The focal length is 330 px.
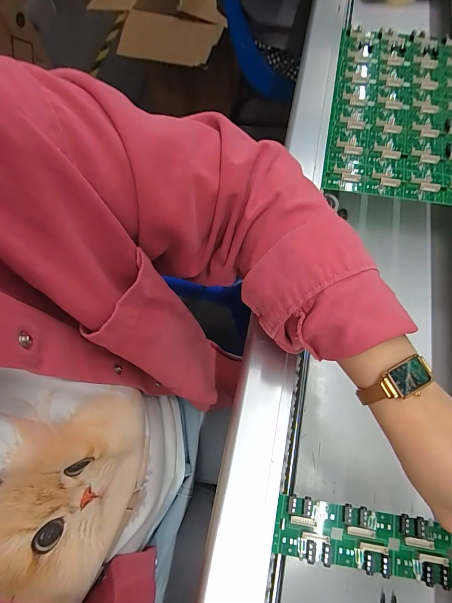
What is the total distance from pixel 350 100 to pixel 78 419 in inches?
18.81

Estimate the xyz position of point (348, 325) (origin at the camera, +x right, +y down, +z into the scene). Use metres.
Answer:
(0.078, 0.018, 0.200)

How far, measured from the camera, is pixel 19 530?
18.3 cm

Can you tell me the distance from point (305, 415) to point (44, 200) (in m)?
0.327

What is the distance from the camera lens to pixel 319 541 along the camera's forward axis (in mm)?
219

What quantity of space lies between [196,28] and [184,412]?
1.385 metres

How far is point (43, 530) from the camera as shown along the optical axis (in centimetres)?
19.1

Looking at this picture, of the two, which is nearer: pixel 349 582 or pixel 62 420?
pixel 62 420

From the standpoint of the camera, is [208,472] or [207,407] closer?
[207,407]

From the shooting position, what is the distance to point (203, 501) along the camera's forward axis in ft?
1.397

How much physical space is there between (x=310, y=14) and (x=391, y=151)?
0.520m

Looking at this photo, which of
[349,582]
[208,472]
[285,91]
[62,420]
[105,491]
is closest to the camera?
[62,420]

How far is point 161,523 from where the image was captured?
1.140 ft

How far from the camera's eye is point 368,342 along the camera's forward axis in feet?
0.645

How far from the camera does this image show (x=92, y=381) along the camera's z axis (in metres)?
0.224

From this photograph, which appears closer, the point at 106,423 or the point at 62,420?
the point at 62,420

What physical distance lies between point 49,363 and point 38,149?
4.24 inches

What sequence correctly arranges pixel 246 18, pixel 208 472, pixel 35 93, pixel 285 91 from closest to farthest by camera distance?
pixel 35 93, pixel 208 472, pixel 246 18, pixel 285 91

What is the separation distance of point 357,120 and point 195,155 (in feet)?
1.023

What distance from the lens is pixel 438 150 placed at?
1.319 feet

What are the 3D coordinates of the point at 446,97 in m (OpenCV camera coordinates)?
(0.285, -0.254, 0.441)

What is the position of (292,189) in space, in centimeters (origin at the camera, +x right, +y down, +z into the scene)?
(4.6, -7.1, 22.7)

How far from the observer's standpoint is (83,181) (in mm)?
180
